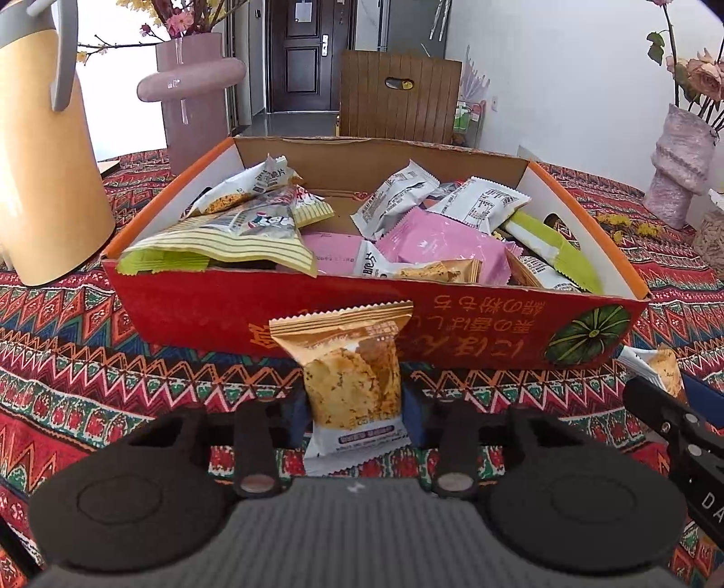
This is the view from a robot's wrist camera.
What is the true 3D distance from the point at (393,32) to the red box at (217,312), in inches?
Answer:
117.7
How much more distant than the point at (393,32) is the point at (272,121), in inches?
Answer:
54.5
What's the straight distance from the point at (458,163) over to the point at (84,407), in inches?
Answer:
15.0
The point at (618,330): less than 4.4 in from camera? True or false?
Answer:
False
